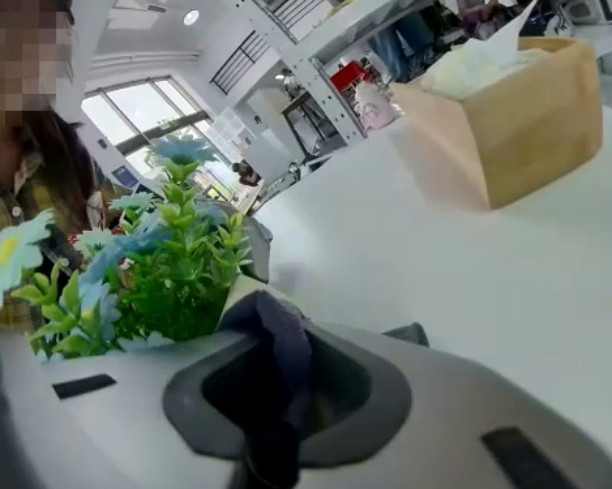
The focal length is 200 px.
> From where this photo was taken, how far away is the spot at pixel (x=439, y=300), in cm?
10.7
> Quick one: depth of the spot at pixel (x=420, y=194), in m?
0.173
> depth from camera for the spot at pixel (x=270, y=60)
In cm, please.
464.2
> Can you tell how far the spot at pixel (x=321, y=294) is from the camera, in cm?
18.0
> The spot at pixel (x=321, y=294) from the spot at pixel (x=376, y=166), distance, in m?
0.211
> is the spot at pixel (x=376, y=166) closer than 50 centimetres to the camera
yes
